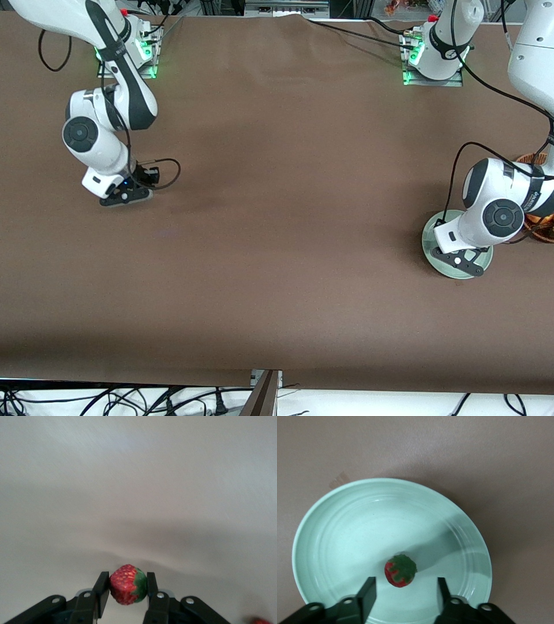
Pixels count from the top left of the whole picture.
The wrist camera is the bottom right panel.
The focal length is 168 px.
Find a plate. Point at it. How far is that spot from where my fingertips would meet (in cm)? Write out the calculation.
Where the fingertips would meet: at (406, 585), depth ≈ 16.4 cm
Plate: at (364, 529), depth ≈ 17.2 cm
Ahead = object depth - fingertip depth = 17.2 - 16.4 = 0.8 cm
Right of the fingertips ≈ -4.4 cm
Down from the fingertips ≈ -5.5 cm
Straight-line distance = sqrt(ahead^2 + right^2 + down^2) = sqrt(0.8^2 + (-4.4)^2 + (-5.5)^2) = 7.1 cm
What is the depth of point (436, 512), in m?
0.15
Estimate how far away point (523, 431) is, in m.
0.14
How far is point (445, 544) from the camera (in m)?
0.17
